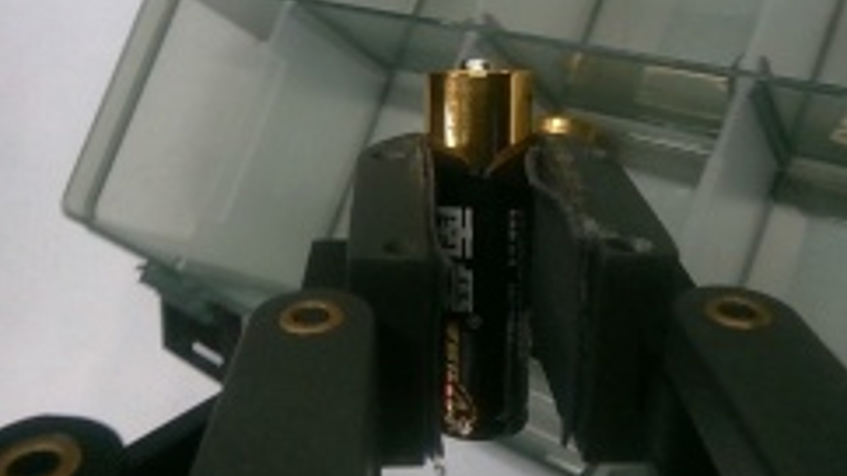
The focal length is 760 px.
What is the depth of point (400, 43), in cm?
16.7
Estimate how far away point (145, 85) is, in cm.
19.0
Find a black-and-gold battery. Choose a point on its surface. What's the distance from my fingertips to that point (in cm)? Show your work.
Where the fingertips would meet: pixel (482, 261), depth: about 11.2 cm
Black-and-gold battery: pixel (477, 110), depth: about 9.0 cm
Ahead = object depth - fingertip depth = 9.0 - 11.2 = -2.2 cm
Right of the fingertips: about -0.2 cm
Down from the fingertips: about -1.9 cm
Straight-line distance = sqrt(ahead^2 + right^2 + down^2) = sqrt((-2.2)^2 + (-0.2)^2 + (-1.9)^2) = 2.9 cm
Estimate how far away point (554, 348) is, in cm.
8.5
